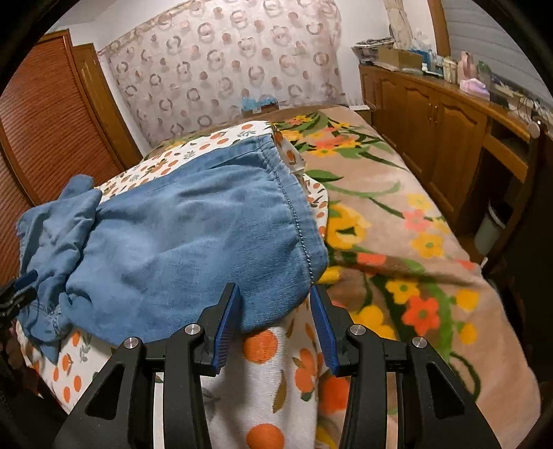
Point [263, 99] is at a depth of 1.7 m.
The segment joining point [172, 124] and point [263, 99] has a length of 0.9 m.
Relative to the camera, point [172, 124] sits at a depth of 1.8 m.
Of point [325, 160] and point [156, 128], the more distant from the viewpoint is point [156, 128].
